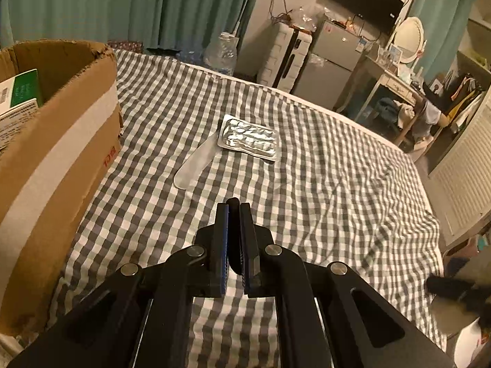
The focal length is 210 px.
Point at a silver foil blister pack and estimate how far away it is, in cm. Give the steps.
Pixel: (238, 134)
Edge pixels: (220, 129), (278, 145)
Apparent size = √((278 - 220)² + (145 - 129)²) = 60 px
Physical size ≈ 9.5 cm
Distance from the camera = focal length × physical size / apparent size = 210 × 9.5 / 60 = 33.2 cm
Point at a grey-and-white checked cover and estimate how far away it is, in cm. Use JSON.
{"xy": [342, 195], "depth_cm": 30.5}
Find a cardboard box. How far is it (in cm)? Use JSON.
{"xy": [62, 183], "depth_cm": 13.1}
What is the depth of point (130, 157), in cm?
26.5
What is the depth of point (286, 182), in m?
0.302
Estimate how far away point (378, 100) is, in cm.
137.9
